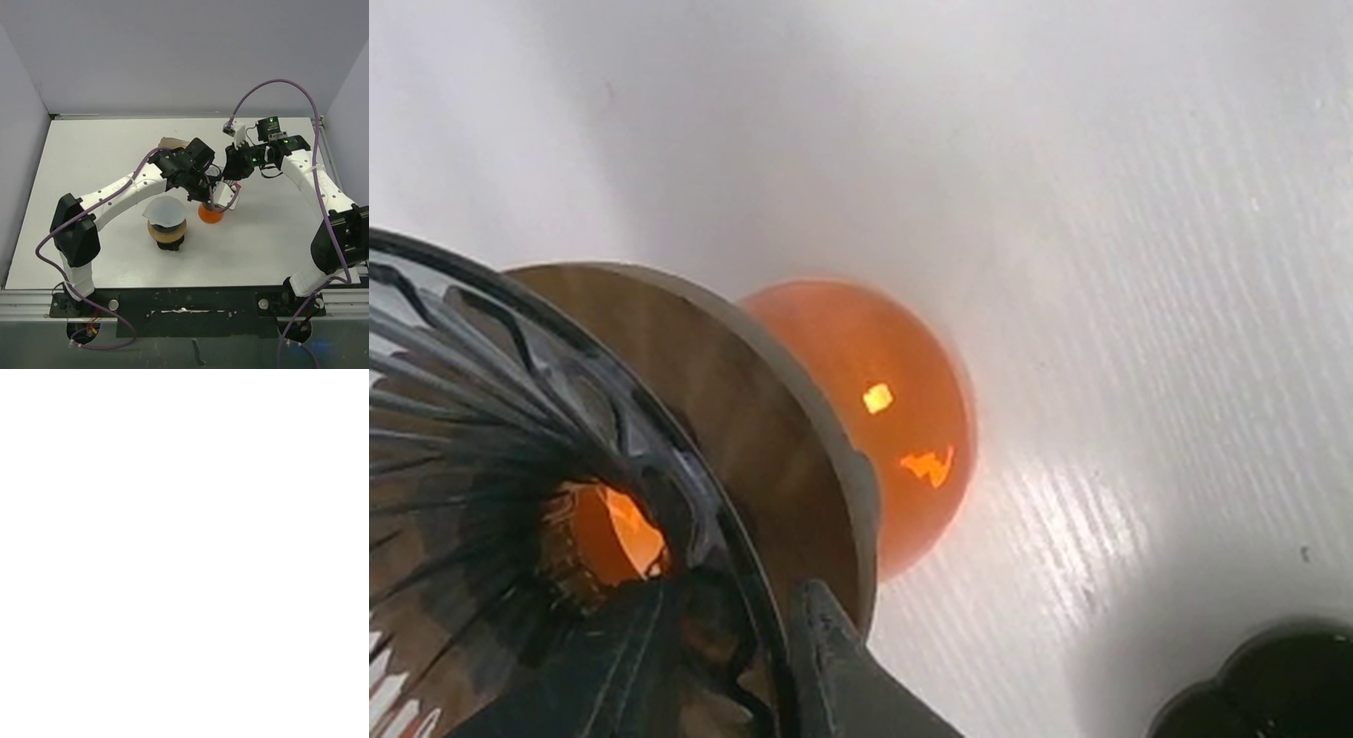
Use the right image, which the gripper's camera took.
1. Distance, please: fingertips to the wooden collar at [783, 427].
around 2.4 cm
